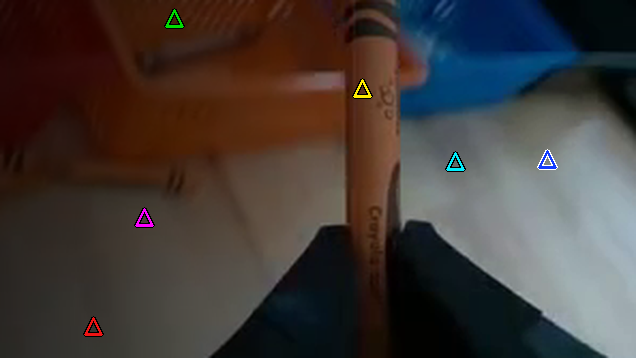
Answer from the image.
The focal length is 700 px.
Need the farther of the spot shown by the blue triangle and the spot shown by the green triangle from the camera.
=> The spot shown by the blue triangle is the more distant one.
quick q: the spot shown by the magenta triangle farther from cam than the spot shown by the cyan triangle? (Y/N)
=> N
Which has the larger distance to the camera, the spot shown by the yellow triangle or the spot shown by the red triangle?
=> The spot shown by the red triangle is the farther one.
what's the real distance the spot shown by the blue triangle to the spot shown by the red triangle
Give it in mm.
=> Around 323 mm.
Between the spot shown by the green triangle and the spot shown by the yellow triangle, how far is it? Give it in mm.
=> That's roughly 253 mm.
